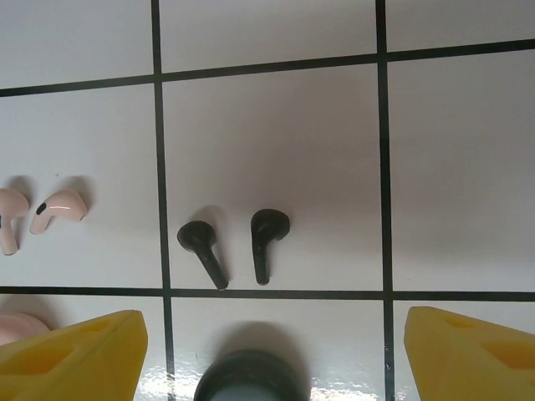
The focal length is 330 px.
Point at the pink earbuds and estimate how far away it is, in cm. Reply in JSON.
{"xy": [58, 209], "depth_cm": 15.0}
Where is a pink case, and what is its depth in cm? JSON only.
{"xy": [16, 327], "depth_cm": 15.1}
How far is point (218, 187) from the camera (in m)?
0.15
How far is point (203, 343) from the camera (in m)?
0.15
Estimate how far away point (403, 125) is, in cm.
13.7
